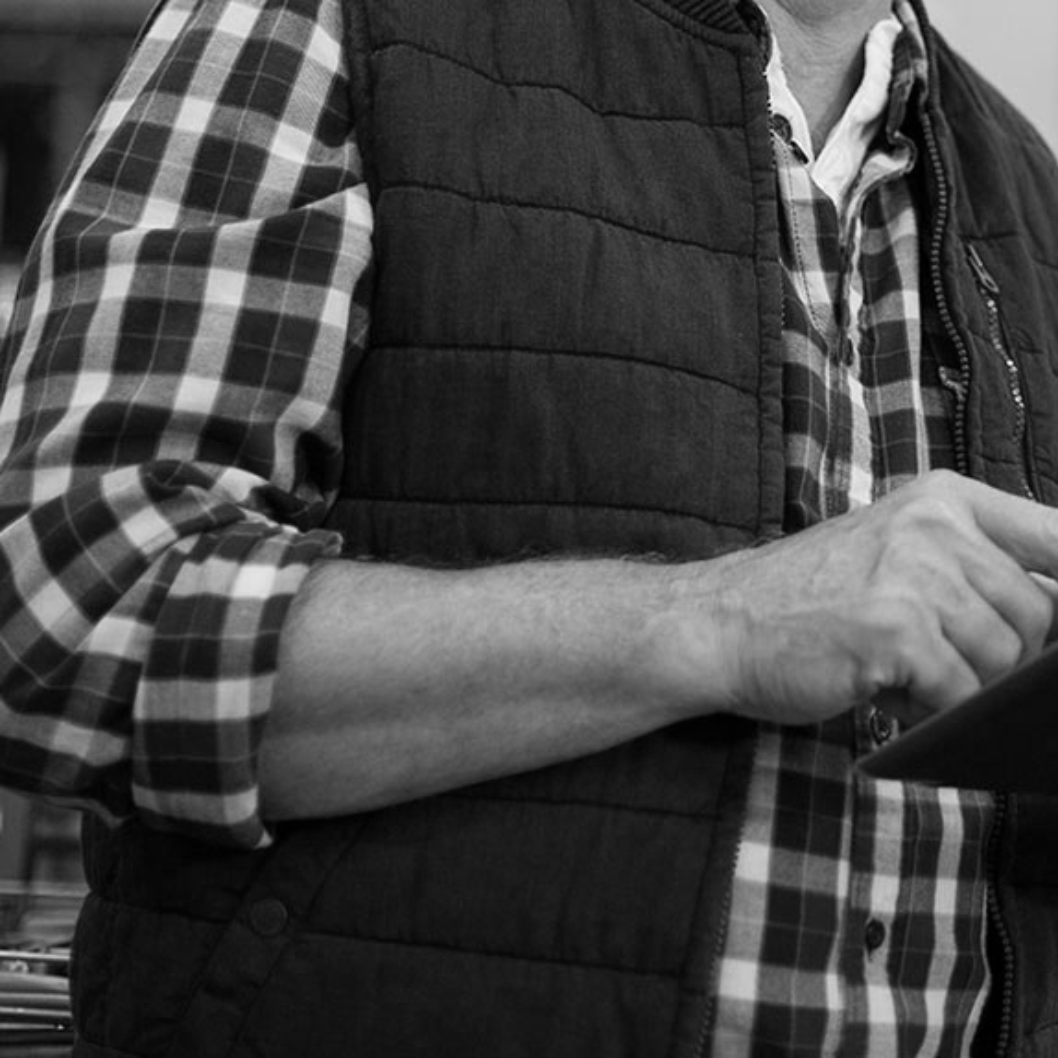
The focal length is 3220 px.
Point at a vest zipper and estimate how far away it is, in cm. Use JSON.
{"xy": [937, 246], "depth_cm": 131.2}
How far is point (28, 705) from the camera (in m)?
1.05
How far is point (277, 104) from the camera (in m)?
1.12
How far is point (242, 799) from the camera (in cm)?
106.0
